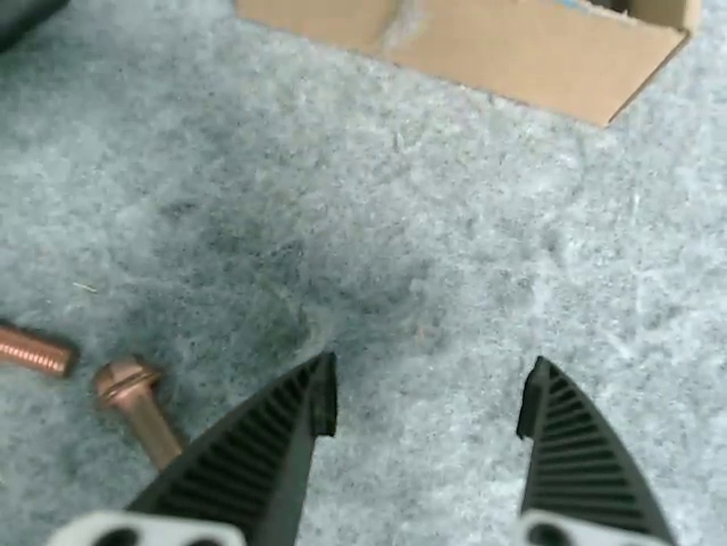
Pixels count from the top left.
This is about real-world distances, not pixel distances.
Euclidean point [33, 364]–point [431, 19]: 163 mm
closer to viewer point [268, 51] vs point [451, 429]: Point [451, 429]
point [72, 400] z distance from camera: 156 mm
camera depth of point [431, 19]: 170 mm
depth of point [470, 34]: 172 mm
